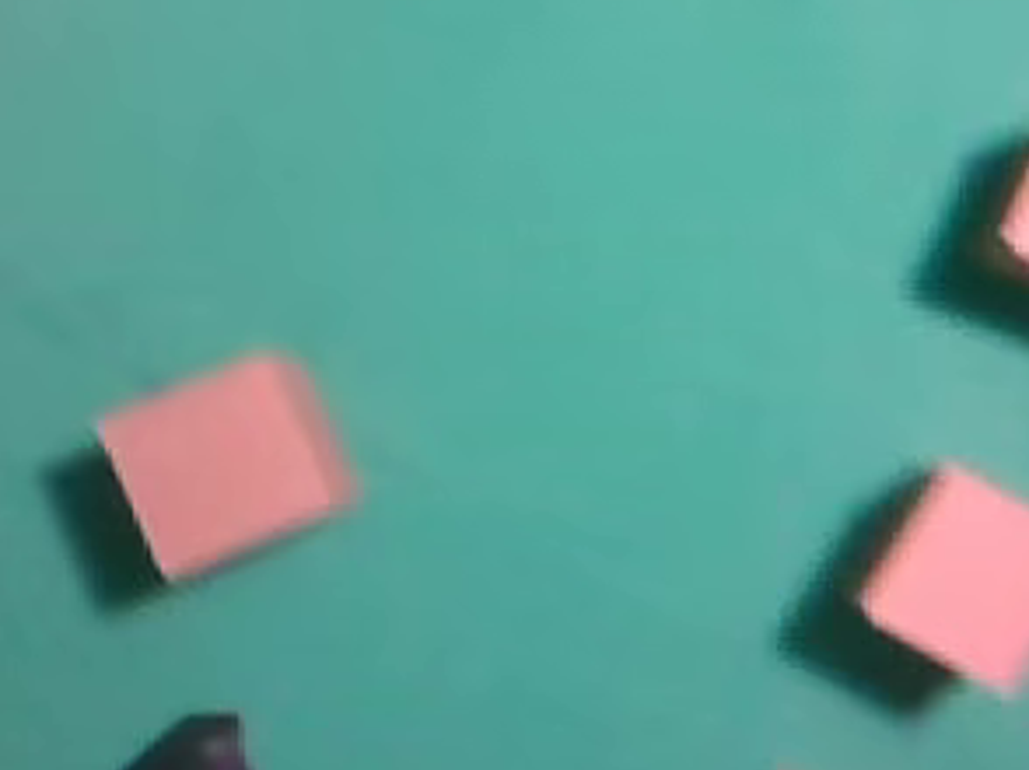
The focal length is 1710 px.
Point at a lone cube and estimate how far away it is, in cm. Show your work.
Location: (222, 463)
Endpoints: (192, 380), (263, 543)
Span in the image = √((263 - 192)² + (543 - 380)²) = 178 px
True span ≈ 3.0 cm
Depth = focal length × true span / span in the image = 1710 × 3.0 / 178 = 28.8 cm
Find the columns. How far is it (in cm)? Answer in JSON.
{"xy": [974, 575], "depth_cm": 29.2}
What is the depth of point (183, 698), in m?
0.316
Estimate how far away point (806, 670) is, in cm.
32.0
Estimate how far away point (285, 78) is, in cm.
32.1
